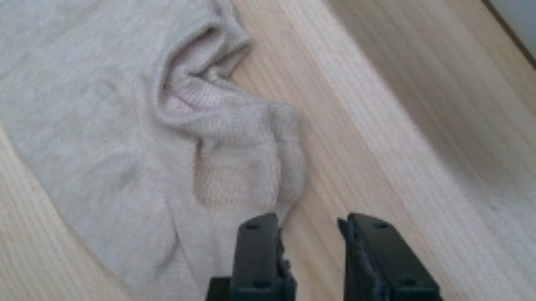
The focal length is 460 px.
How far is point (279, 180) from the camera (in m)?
0.16
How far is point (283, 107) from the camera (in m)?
0.16
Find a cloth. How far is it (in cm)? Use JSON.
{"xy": [162, 153], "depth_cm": 15.9}
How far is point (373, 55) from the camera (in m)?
0.16
